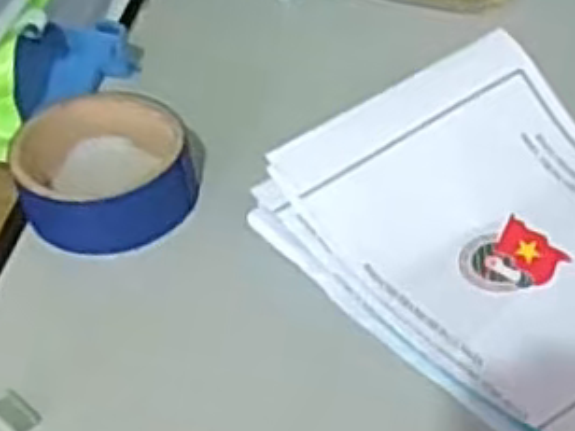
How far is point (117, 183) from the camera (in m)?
0.545
